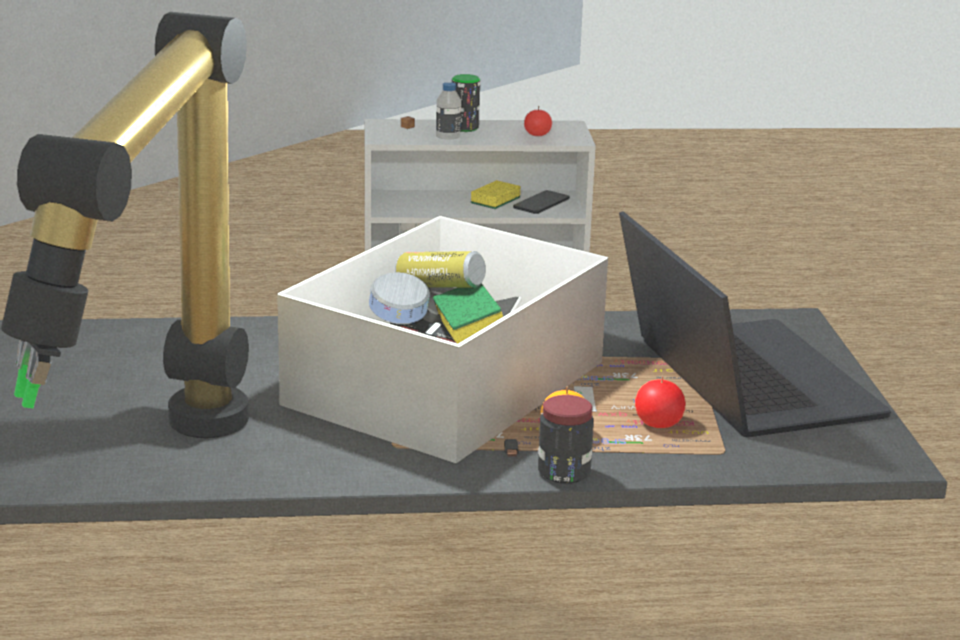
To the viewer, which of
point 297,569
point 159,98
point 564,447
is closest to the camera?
point 159,98

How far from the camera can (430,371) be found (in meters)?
2.21

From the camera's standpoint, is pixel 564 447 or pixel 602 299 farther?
pixel 602 299

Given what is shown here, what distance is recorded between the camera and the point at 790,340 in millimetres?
2625

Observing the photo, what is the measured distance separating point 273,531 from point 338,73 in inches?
126.62

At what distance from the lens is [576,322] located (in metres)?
2.45

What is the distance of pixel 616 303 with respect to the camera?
5.26 meters

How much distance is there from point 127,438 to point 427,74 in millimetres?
5049

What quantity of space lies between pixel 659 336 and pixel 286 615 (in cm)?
139.2

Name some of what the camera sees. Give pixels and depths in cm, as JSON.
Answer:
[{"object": "can", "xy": [444, 268], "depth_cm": 243.5}]

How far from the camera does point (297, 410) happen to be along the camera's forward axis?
7.785 ft

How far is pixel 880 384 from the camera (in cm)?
476.0

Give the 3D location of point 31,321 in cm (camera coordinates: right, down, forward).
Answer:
(-46.9, 0.2, 176.3)

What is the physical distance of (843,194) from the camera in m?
6.30

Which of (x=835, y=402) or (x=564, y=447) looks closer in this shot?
(x=564, y=447)

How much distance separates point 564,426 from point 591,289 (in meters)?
0.35

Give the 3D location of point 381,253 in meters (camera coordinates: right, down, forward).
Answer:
(-0.147, -0.099, 2.509)

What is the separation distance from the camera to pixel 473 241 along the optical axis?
2.61 m
